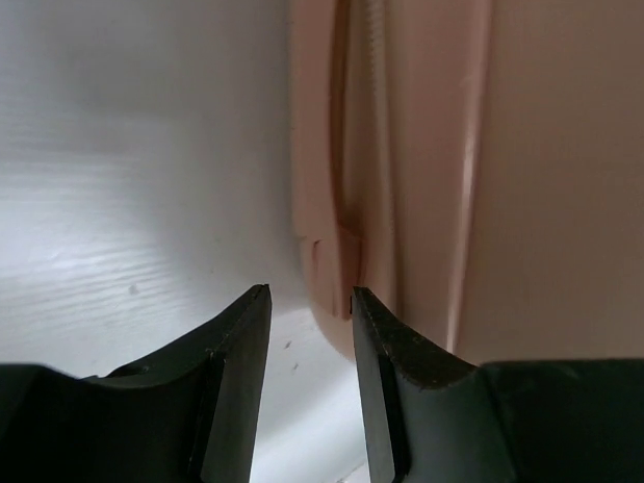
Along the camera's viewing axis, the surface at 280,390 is 313mm out.
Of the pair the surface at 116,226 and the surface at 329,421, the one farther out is the surface at 329,421.
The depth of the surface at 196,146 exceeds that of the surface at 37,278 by 30mm.
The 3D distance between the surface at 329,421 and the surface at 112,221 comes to 285mm.
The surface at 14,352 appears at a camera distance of 175mm.
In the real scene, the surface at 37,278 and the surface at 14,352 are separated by 35mm, point to point.
